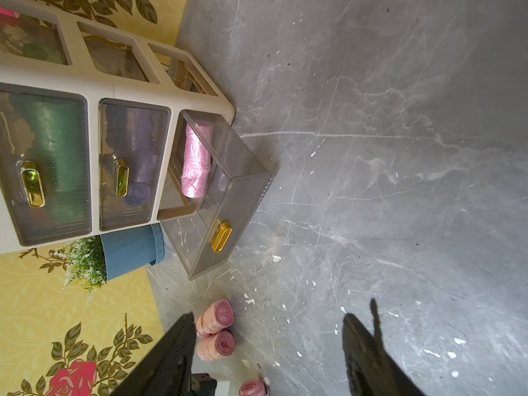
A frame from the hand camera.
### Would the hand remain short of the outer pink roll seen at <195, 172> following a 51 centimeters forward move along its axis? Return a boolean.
False

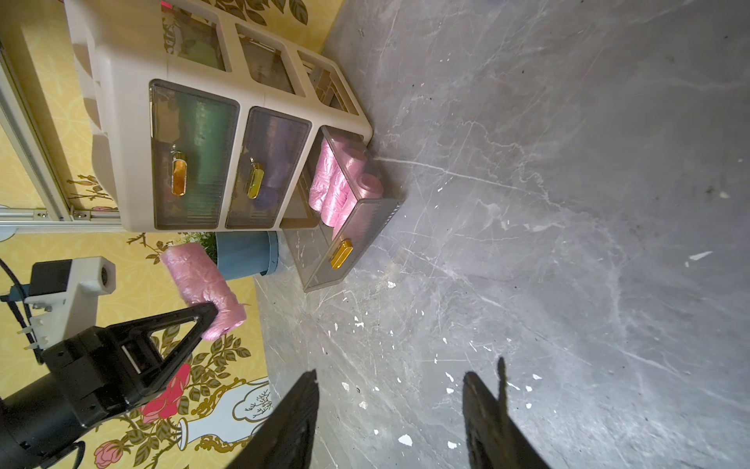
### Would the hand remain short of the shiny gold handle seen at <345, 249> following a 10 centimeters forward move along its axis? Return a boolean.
True

